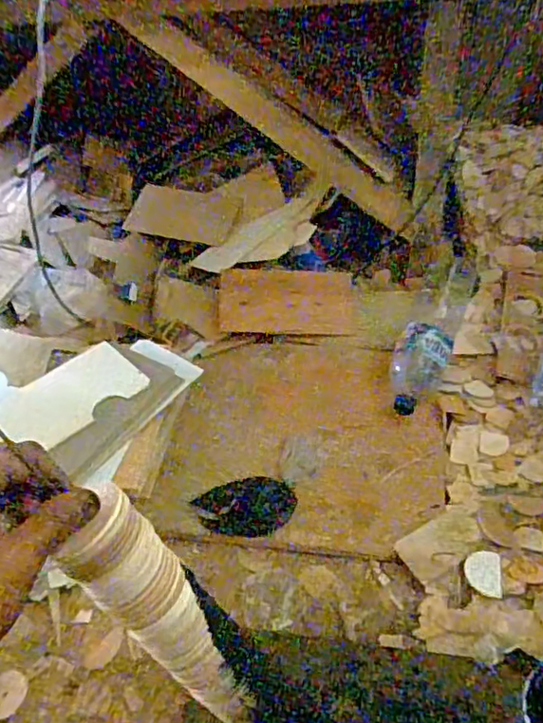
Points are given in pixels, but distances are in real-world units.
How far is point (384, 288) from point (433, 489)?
0.393 metres

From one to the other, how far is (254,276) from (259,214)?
0.428 feet

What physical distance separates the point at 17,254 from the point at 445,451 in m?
0.956

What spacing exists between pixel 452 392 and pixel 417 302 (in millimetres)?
185

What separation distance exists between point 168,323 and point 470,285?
55.7 cm

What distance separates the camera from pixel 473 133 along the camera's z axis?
1098mm

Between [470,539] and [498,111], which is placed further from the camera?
[498,111]

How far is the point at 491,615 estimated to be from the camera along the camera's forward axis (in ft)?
2.192

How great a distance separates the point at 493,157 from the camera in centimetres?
109.0

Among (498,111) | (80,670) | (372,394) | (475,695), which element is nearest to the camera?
(475,695)

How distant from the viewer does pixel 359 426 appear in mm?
907

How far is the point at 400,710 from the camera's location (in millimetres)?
623

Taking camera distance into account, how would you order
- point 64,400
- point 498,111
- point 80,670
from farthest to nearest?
1. point 498,111
2. point 64,400
3. point 80,670

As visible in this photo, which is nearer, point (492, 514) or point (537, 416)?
point (492, 514)

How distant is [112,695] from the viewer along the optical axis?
67.6 cm

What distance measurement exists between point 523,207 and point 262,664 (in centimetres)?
89.1

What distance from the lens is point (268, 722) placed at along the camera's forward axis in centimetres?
62.2

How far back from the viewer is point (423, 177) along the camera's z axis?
1001mm

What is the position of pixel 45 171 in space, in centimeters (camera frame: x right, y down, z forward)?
(-55.8, -46.9, 141.5)

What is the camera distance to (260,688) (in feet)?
2.114

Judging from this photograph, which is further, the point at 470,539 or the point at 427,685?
the point at 470,539

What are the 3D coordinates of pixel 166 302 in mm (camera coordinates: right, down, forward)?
(-203, -115, 1111)

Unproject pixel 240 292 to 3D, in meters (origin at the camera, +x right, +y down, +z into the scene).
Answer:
(-0.059, -0.132, 1.097)
